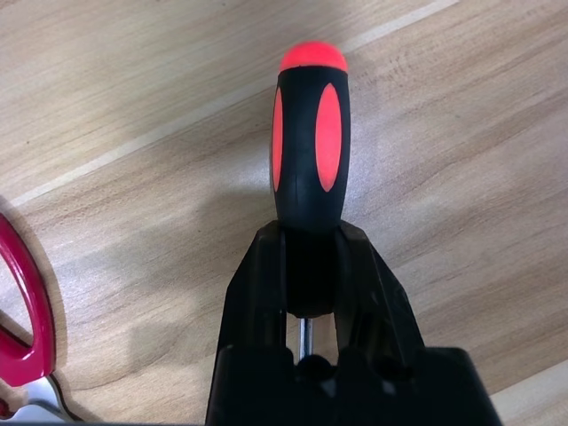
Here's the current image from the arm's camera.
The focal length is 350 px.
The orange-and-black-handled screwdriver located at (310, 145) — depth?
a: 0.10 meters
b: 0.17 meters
a
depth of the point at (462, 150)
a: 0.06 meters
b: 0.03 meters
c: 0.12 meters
c
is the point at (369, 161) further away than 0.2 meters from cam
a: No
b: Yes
a
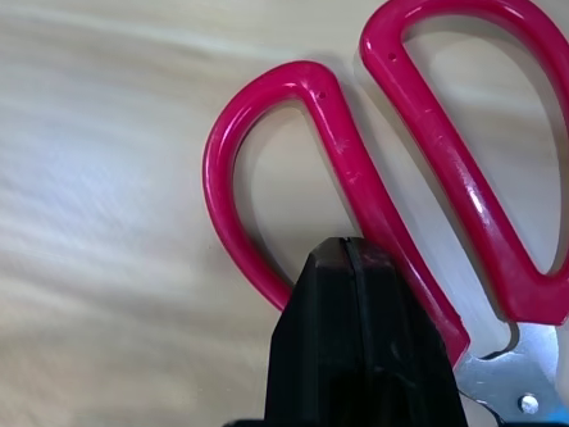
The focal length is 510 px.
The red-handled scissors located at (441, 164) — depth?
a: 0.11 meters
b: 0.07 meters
a
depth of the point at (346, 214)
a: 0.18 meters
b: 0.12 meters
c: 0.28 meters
b
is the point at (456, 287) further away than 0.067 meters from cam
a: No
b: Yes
b
